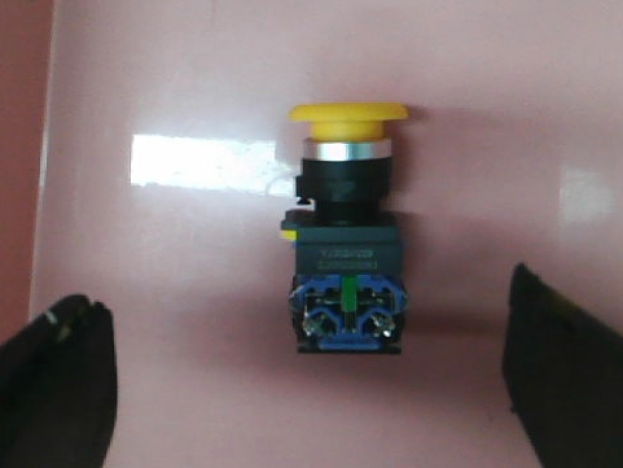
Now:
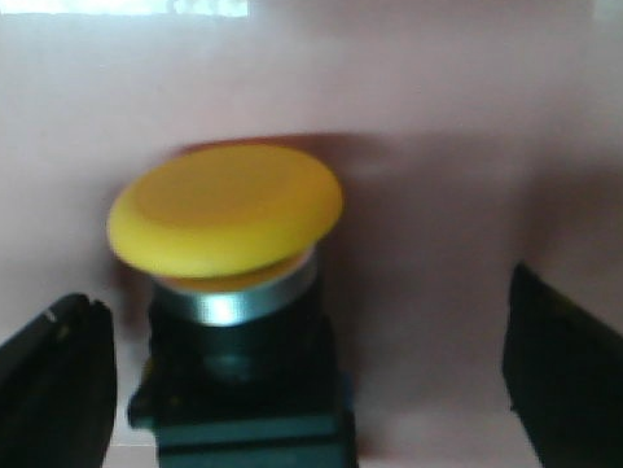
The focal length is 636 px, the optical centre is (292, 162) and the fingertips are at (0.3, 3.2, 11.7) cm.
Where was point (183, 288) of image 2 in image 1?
[318, 142]
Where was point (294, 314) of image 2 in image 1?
[374, 166]
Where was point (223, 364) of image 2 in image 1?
[334, 188]
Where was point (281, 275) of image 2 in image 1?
[370, 143]
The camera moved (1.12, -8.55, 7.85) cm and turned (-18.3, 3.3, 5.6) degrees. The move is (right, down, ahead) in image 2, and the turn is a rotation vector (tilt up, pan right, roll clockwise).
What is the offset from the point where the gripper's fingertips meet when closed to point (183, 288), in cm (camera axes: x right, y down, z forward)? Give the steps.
Same point in image 1: (318, 142)
Lens distortion: small
Corrected for the turn = (318, 142) rotated by (18.3, -3.3, -5.6) degrees = (269, -71)
Disparity in y = -71 - 288 = -359 px
Pixels from centre = -71 - 162 = -233 px
Depth = (focal length * move down - pixels from centre * move ahead) / disparity = (636 * (-8.55) - (-233) * 7.85) / (-359) = (-5437.8 - (-1829.05)) / (-359) = -3608.75 / (-359) = 10.1 cm
Right of the camera = (x - centre x) * depth / focal length = (183 - 292) * 10.1 / 636 = -1.7 cm
Down from the camera = (y - centre y) * depth / focal length = (288 - 162) * 10.1 / 636 = 2.0 cm
Offset = (right, down, depth) - fingertips = (-1.7, 2.0, 10.1) - (0.3, 3.2, 11.7) = (-2.0, -1.2, -1.6) cm
Would the fingertips close on that exact spot? maybe
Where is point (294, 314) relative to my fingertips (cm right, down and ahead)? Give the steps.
Same point in image 1: (374, 166)
Lens distortion: small
Corrected for the turn = (374, 166) rotated by (18.3, -3.3, -5.6) degrees = (330, -50)
Disparity in y = -50 - 314 = -364 px
Pixels from centre = -50 - 162 = -212 px
Depth = (focal length * move down - pixels from centre * move ahead) / disparity = (636 * (-8.55) - (-212) * 7.85) / (-364) = (-5437.8 - (-1664.2)) / (-364) = -3773.6 / (-364) = 10.4 cm
Right of the camera = (x - centre x) * depth / focal length = (294 - 292) * 10.4 / 636 = 0.0 cm
Down from the camera = (y - centre y) * depth / focal length = (314 - 162) * 10.4 / 636 = 2.5 cm
Offset = (right, down, depth) - fingertips = (0.0, 2.5, 10.4) - (0.3, 3.2, 11.7) = (-0.3, -0.7, -1.3) cm
Would the fingertips close on that exact spot? maybe
